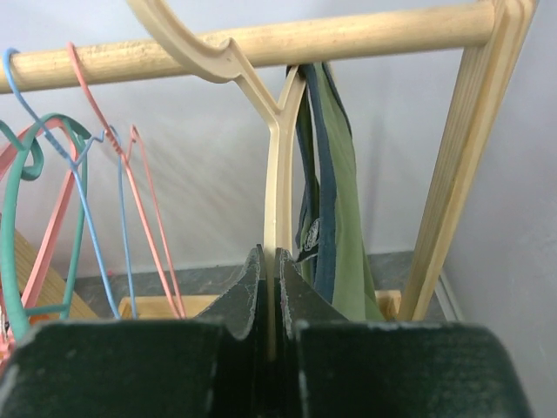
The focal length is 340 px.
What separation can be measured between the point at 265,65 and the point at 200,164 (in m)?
0.411

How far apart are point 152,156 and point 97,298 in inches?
15.65

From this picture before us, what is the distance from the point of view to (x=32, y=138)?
0.336 metres

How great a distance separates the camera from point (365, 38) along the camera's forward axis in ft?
0.733

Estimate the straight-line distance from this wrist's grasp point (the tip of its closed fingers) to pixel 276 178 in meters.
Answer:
0.039

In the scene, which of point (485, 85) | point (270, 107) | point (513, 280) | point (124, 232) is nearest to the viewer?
point (270, 107)

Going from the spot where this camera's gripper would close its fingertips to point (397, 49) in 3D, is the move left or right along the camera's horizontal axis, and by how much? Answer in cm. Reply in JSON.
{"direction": "right", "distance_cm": 8.2}

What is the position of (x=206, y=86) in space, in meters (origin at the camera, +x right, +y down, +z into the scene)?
(-0.109, -0.191, 0.527)

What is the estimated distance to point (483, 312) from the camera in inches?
23.94

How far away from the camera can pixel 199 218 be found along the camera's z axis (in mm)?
724

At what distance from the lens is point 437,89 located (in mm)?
528

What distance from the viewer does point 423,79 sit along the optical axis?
20.41 inches

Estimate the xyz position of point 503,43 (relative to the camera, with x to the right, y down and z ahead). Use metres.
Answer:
(0.142, -0.104, 0.211)

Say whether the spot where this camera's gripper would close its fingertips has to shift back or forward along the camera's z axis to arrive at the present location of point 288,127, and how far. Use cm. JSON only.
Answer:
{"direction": "forward", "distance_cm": 4.6}

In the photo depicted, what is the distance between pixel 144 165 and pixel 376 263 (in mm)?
530

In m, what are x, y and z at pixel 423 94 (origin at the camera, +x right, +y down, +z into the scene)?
(0.232, -0.183, 0.535)

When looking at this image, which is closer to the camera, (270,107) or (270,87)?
(270,107)

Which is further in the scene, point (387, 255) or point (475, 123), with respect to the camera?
point (387, 255)

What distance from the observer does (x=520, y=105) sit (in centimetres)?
46.8

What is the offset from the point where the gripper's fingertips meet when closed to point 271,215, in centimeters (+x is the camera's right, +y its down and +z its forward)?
(-0.1, -1.8, 0.5)

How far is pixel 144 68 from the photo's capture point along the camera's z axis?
24.6 centimetres

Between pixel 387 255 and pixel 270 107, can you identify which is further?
pixel 387 255

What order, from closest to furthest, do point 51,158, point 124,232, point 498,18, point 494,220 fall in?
point 498,18 < point 494,220 < point 51,158 < point 124,232

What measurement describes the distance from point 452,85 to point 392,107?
0.306 feet

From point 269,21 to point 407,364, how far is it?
0.506 metres

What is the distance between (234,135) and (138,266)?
1.477 ft

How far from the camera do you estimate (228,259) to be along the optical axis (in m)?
0.815
